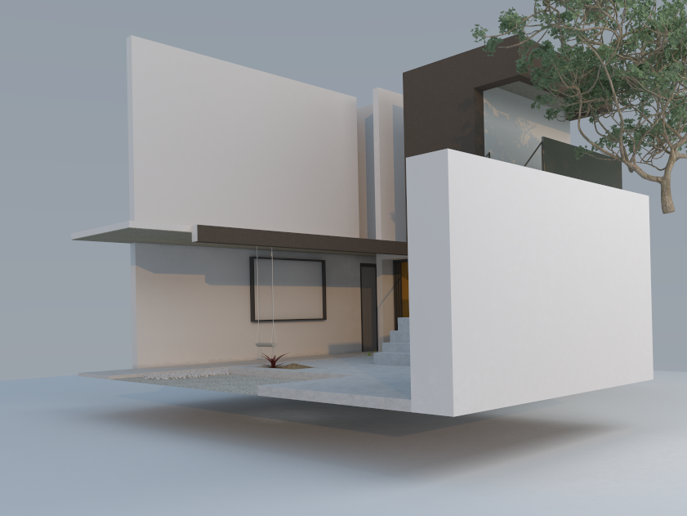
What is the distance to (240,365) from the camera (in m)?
12.7

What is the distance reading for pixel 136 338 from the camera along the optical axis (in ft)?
40.9

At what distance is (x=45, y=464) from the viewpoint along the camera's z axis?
25.3 ft

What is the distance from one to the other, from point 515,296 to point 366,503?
2.54 meters

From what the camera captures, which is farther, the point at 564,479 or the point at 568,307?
the point at 568,307

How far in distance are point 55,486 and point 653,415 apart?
8.12 m

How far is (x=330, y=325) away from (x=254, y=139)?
4.25m

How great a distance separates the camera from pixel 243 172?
47.0 ft

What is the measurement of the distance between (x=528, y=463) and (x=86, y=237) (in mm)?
7853

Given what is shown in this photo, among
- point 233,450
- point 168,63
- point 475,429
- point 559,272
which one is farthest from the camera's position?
point 168,63

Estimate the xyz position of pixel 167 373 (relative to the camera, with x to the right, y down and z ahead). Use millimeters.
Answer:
(-2760, 1809, 11237)

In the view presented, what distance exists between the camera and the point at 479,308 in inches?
261

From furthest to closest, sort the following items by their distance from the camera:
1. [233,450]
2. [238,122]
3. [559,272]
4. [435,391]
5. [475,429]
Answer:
[238,122] > [475,429] > [233,450] > [559,272] > [435,391]

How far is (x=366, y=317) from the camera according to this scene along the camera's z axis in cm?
1654

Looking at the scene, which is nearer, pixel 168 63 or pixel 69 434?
pixel 69 434

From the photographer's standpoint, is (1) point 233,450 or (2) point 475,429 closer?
(1) point 233,450

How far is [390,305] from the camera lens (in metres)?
15.8

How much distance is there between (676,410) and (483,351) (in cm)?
574

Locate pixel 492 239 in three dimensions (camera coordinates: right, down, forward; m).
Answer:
(1.40, -0.18, 6.83)

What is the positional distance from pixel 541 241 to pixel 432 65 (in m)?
8.00

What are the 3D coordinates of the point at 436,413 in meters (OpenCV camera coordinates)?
(0.84, 1.39, 6.39)

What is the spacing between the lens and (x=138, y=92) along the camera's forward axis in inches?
507

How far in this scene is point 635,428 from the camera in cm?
926
